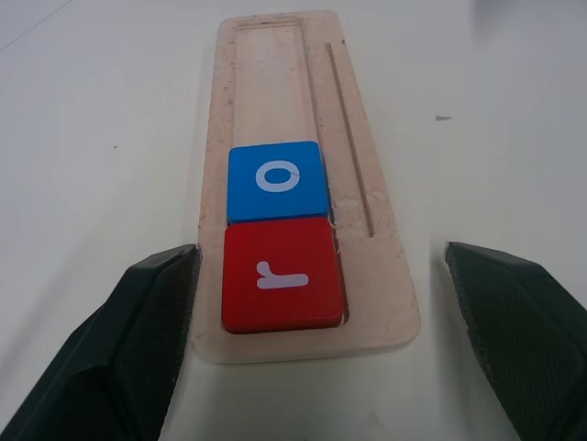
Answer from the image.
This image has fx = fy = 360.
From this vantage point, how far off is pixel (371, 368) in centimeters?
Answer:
9.2 cm
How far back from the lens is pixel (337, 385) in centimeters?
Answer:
9.0 cm
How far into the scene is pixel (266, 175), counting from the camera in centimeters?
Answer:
11.4 cm
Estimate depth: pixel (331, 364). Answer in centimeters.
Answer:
9.3 cm
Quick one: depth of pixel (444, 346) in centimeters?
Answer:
9.5 cm
